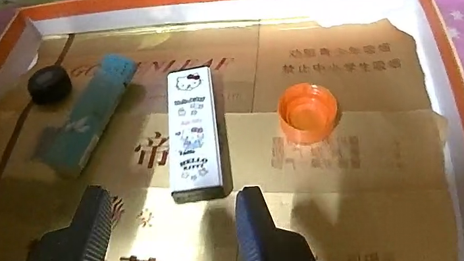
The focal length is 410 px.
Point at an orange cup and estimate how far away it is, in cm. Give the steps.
Location: (306, 108)
Edge pixels: (278, 113), (337, 113)
Span in pixels = 337 − 278 = 59 px
True span ≈ 3.0 cm
Distance = focal length × true span / span in pixels = 410 × 3.0 / 59 = 20.8 cm
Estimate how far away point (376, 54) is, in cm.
22.5
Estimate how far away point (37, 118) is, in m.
0.25
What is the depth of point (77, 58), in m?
0.30
